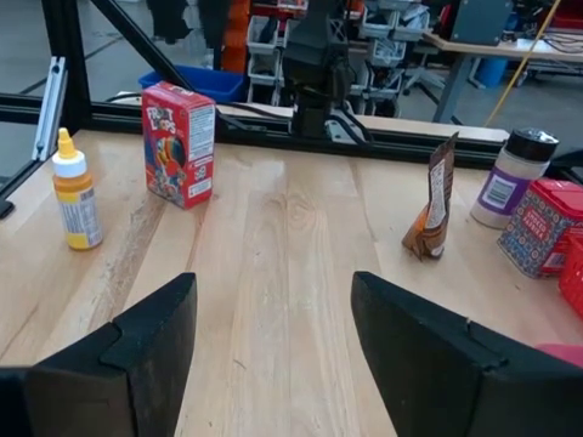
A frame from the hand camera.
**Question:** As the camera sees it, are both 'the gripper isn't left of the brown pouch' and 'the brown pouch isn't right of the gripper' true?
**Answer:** no

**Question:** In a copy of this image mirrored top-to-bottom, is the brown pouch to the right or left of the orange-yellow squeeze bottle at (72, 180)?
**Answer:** right

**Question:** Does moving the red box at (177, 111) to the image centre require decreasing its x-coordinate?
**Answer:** no

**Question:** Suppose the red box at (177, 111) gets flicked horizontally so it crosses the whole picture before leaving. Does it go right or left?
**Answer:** right

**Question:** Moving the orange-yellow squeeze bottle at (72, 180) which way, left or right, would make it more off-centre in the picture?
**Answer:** left

